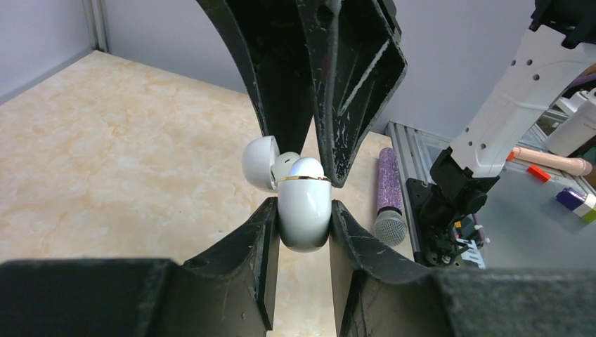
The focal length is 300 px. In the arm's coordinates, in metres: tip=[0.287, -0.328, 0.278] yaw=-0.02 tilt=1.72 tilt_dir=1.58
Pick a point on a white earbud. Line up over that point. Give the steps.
White earbud: at (286, 173)
Spot straight below the gripper: (302, 207)
Offset right in the picture ≈ -0.013 m
Offset up in the picture ≈ -0.005 m, after correcting for the viewing angle (in raw pixels, the point is above the landing spot)
Picture right, in the arm's axes = (cos(yaw), sin(yaw)) = (cos(-0.02), sin(-0.02)) = (1.000, -0.020)
Picture up, in the arm's axes = (-sin(yaw), cos(yaw)) = (0.020, 1.000)
Move = offset right × picture right + offset up × picture up = -0.013 × (1.000, -0.020) + (-0.005) × (0.020, 1.000) = (-0.013, -0.005) m
Goal = tip + move = (0.287, -0.328) + (-0.013, -0.005) = (0.274, -0.333) m
Distance to move = √((-0.013)² + (-0.005)²) = 0.014 m
Lined up to begin with (within 0.02 m)? 0.014 < 0.02, so yes
